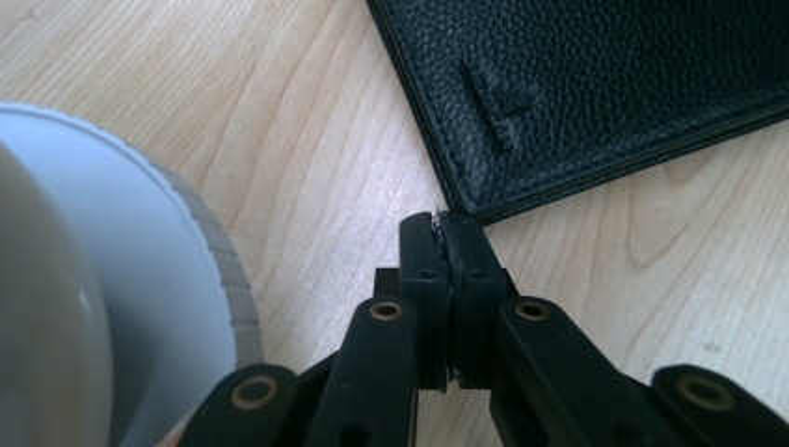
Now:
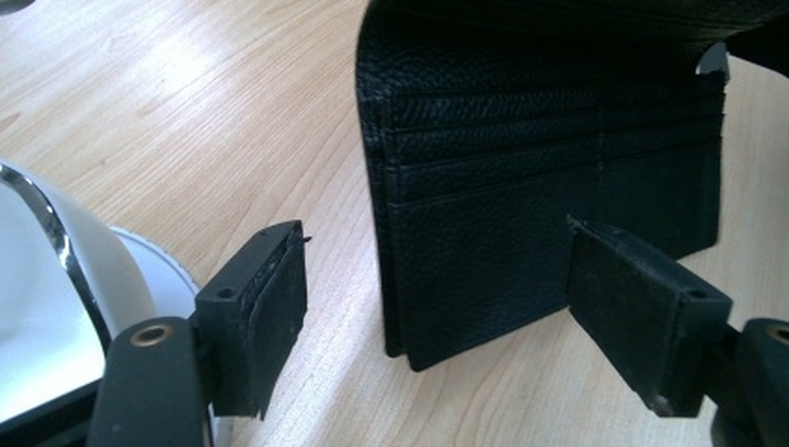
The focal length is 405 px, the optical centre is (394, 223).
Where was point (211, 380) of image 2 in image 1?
on the gripper
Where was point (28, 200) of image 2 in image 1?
out of view
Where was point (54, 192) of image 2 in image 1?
out of view
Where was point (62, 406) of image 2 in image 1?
on the gripper
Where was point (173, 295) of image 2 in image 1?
[148, 210]
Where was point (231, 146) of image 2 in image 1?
out of view
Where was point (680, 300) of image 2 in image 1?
on the gripper
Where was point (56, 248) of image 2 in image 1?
out of view
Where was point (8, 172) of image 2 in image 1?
out of view
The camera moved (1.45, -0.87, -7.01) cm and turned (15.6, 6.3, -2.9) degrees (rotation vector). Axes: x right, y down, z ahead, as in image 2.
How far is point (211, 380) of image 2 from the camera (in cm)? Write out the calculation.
Match in image 1: it moves with the camera, so can't triangulate
Depth by eye ~ 6.5 cm
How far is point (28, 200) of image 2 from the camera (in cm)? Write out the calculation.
Match in image 1: out of view, so can't triangulate
Depth by eye ~ 9.9 cm
